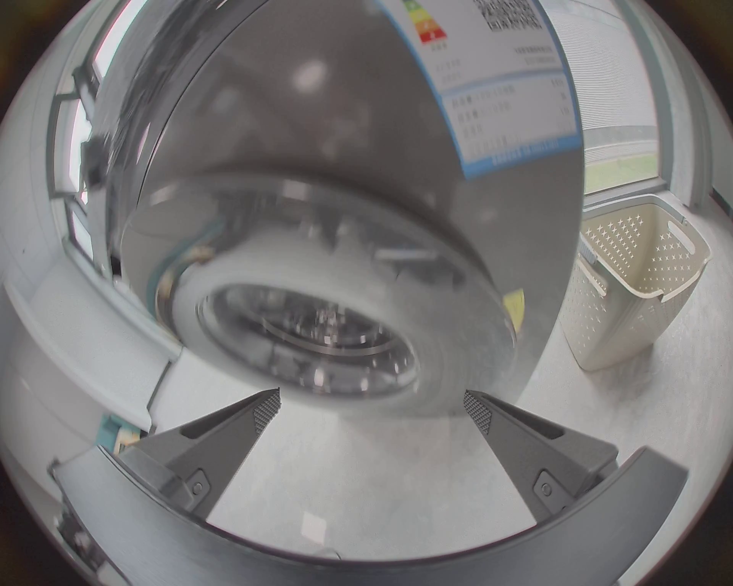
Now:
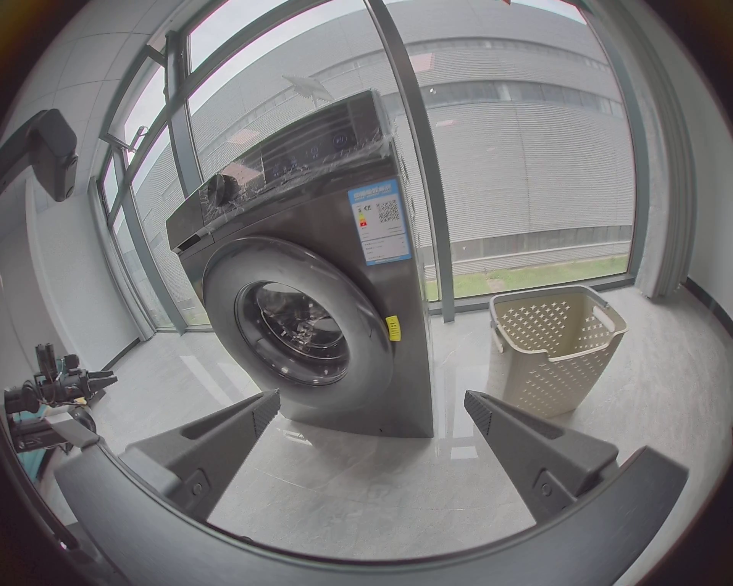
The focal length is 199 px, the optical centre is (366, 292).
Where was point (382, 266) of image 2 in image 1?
[510, 175]
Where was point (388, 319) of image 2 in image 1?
[507, 299]
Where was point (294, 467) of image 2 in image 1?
[360, 469]
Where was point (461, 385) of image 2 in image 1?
hidden
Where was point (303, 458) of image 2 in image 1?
[366, 456]
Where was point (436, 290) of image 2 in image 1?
hidden
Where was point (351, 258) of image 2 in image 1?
[409, 160]
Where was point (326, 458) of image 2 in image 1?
[393, 452]
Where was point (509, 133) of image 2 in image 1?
out of view
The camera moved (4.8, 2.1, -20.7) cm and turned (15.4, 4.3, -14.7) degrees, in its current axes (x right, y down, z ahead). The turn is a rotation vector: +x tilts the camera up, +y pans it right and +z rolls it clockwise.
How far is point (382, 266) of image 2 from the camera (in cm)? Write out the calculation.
Match in image 1: (510, 175)
Lens distortion: too large to triangulate
Depth: about 29.5 cm
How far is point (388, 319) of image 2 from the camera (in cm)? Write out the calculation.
Match in image 1: (507, 299)
Lens distortion: too large to triangulate
Depth: about 33.9 cm
